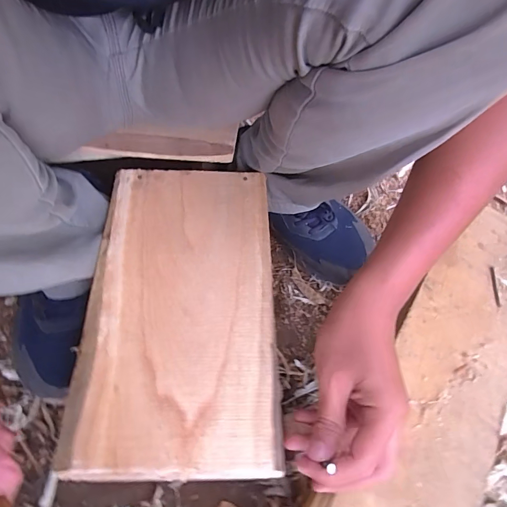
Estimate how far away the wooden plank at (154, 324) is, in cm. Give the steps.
Edge pixels: (171, 170), (171, 481)
True size ≈ 30.4 cm
Size in the image = 481 - 170 = 311 px
Focal length ≈ 380 px
Distance = focal length · true size / size in the image = 380 · 30.4 / 311 = 37.1 cm
